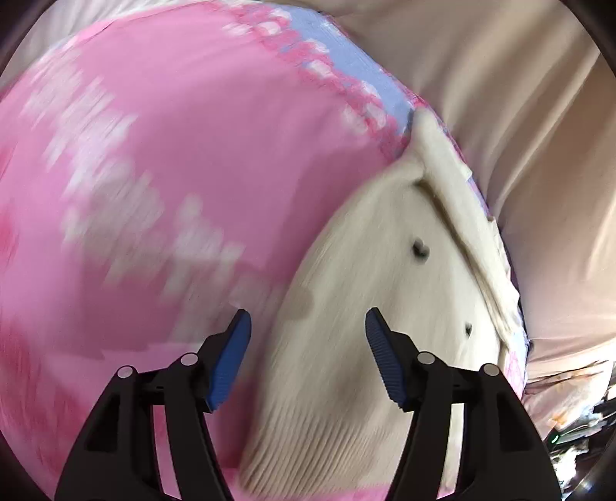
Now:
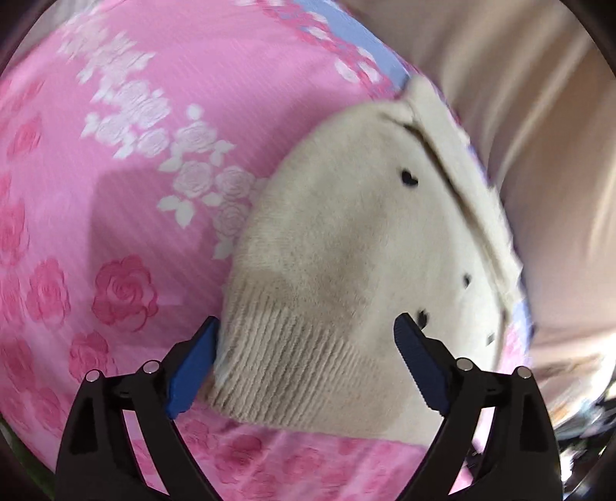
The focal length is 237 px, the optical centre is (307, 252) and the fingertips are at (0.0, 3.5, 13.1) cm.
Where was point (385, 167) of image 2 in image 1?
[398, 243]
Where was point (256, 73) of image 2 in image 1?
[259, 137]
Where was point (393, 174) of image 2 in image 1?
[405, 249]
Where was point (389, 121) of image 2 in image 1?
[402, 186]
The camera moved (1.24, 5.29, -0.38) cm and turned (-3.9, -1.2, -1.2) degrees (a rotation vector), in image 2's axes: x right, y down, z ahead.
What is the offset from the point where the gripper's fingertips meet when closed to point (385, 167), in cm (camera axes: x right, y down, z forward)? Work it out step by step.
Same point in image 1: (398, 243)
Lens distortion: too large to triangulate
Depth by eye ≈ 18.0 cm
Right of the camera ≈ 6.5 cm
Down from the camera ≈ -7.1 cm
Offset = (right, down, depth) − fingertips = (6.5, -7.1, 18.0) − (0.0, 3.5, 13.1) = (6.5, -10.6, 4.9) cm
Between the fingers? no
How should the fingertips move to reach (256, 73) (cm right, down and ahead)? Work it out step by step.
Same point in image 1: (259, 137)
Lens distortion: too large to triangulate
Depth by eye ≈ 14.2 cm
Right of the camera ≈ -3.9 cm
Down from the camera ≈ -14.0 cm
Offset = (right, down, depth) − fingertips = (-3.9, -14.0, 14.2) − (0.0, 3.5, 13.1) = (-3.9, -17.5, 1.1) cm
Between the fingers? no
